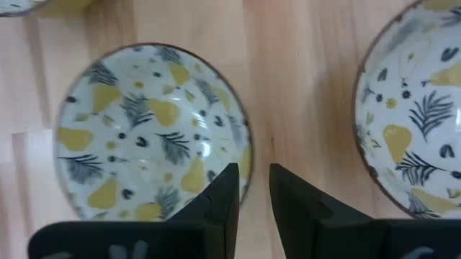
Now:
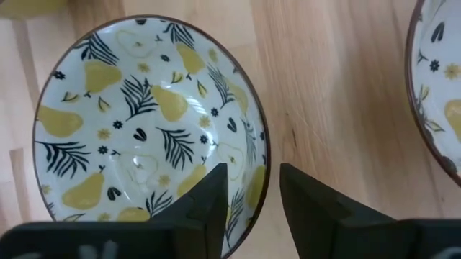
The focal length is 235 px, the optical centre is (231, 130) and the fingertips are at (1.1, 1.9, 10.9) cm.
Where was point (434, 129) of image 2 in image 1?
[373, 146]
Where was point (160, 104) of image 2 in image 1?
[155, 113]
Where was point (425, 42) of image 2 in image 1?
[372, 80]
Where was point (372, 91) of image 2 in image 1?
[335, 110]
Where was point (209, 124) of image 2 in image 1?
[199, 124]
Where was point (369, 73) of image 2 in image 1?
[335, 96]
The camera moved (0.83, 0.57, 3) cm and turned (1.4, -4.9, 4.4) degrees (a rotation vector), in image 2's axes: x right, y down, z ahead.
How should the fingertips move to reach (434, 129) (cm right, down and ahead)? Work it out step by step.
Match in image 1: (373, 146)
Lens distortion: small
With the camera's turn undone = (373, 146) rotated by (-1.4, 4.9, -4.4) degrees = (403, 140)
Shift in x = 403 - 434 = -31 px
Pixels from centre = 403 - 231 = 172 px
Depth = (focal length · move right - pixels from centre · move ahead) / shift = (235 · 0.83 - 172 · 3) / (-31) = (195.05 - 516) / (-31) = -320.95 / (-31) = 10.4 cm
Right of the camera = (x - centre x) · depth / focal length = (434 - 231) · 10.4 / 235 = 9.0 cm
Down from the camera = (y - centre y) · depth / focal length = (129 - 130) · 10.4 / 235 = 0.0 cm
From the fingertips = (right, down, depth) - fingertips = (9.0, 0.0, 10.4) - (1.1, 1.9, 10.9) = (7.9, -1.9, -0.5) cm
Between the fingers? no
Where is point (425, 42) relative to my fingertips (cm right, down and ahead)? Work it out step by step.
Match in image 1: (372, 80)
Lens distortion: small
With the camera's turn undone = (372, 80) rotated by (-1.4, 4.9, -4.4) degrees = (396, 71)
Shift in x = 396 - 425 = -29 px
Pixels from centre = 396 - 231 = 165 px
Depth = (focal length · move right - pixels from centre · move ahead) / shift = (235 · 0.83 - 165 · 3) / (-29) = (195.05 - 495) / (-29) = -299.95 / (-29) = 10.3 cm
Right of the camera = (x - centre x) · depth / focal length = (425 - 231) · 10.3 / 235 = 8.5 cm
Down from the camera = (y - centre y) · depth / focal length = (42 - 130) · 10.3 / 235 = -3.9 cm
From the fingertips = (right, down, depth) - fingertips = (8.5, -3.9, 10.3) - (1.1, 1.9, 10.9) = (7.4, -5.8, -0.6) cm
Between the fingers? no
